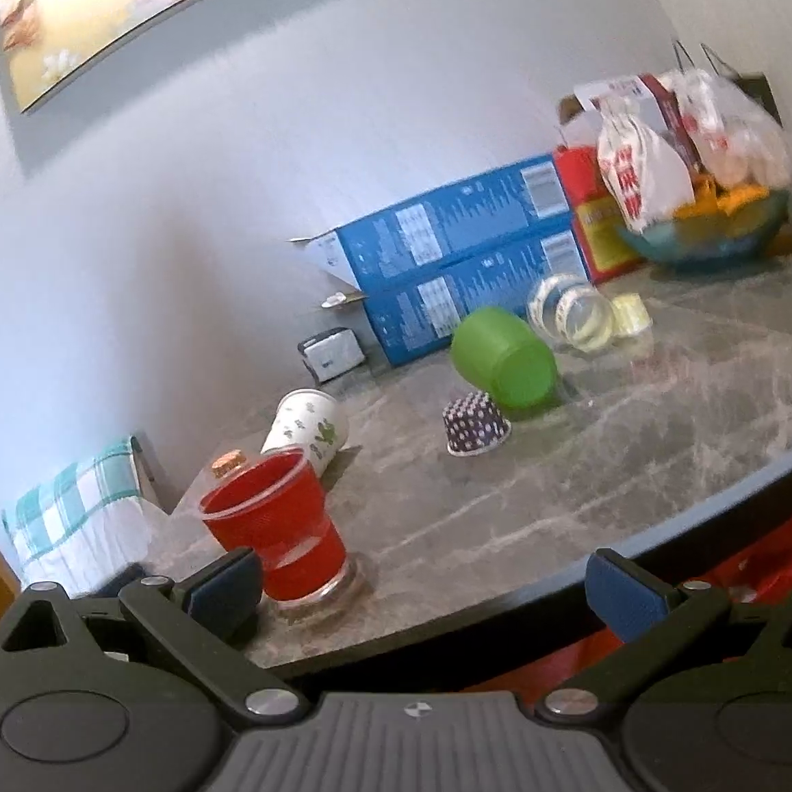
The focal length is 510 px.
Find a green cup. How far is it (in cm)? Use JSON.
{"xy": [497, 352], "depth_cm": 37.3}
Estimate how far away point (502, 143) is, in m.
0.834
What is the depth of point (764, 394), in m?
0.263
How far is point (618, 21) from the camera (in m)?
0.749
